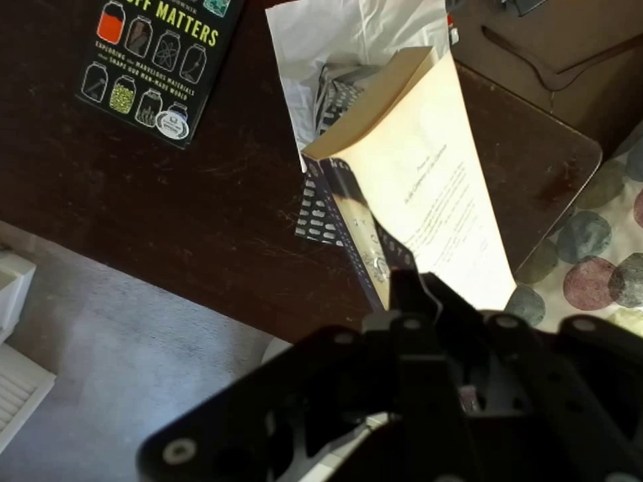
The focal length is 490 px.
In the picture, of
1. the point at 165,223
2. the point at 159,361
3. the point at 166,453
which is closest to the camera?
the point at 166,453

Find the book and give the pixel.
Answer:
(431, 194)

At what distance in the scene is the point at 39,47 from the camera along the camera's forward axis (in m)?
0.62

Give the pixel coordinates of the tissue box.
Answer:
(317, 217)

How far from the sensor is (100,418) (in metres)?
2.14

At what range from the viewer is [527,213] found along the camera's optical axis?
2.258ft

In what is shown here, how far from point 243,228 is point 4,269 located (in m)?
1.43

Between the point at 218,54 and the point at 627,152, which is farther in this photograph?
the point at 627,152

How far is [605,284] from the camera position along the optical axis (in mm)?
1206

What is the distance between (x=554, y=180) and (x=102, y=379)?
6.396ft

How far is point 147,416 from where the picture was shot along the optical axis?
2.12 m

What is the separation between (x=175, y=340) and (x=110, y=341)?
0.26 m

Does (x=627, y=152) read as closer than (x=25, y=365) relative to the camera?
Yes

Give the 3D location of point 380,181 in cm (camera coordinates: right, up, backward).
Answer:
(2.3, 2.3, -18.9)

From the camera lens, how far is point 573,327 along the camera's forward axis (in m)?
0.12

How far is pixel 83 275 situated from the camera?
182.5 cm

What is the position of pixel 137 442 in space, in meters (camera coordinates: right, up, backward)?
(-0.813, -0.895, -2.191)

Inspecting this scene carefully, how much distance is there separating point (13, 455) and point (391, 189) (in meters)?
2.74

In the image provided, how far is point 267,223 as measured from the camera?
0.70 meters
